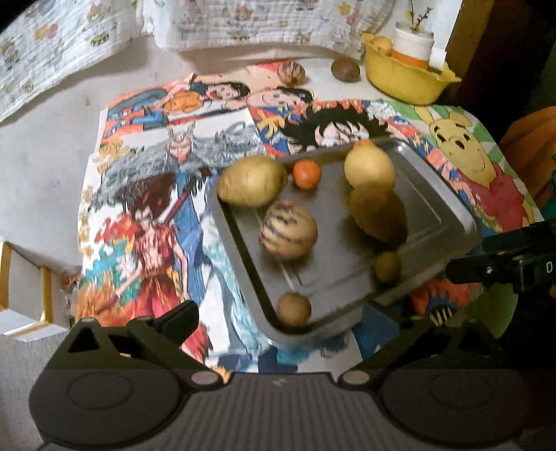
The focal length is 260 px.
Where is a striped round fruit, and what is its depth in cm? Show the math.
Location: (288, 233)
Edge pixels: (264, 219), (314, 244)
Size in the image = √((314 − 264)² + (244 − 219)²) = 56 px
Physical size ≈ 4.9 cm
Distance = focal length × physical size ÷ size in the image = 260 × 4.9 ÷ 56 = 22.8 cm
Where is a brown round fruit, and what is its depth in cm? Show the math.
Location: (294, 307)
Edge pixels: (277, 309), (311, 309)
Size in the image = 311 − 277 = 34 px
Physical size ≈ 2.8 cm
Distance = focal length × physical size ÷ size in the image = 260 × 2.8 ÷ 34 = 21.4 cm
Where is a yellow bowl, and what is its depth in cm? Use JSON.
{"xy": [412, 85], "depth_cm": 36.8}
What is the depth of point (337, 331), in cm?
20.3
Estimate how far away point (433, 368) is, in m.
0.054
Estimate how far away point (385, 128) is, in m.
0.373
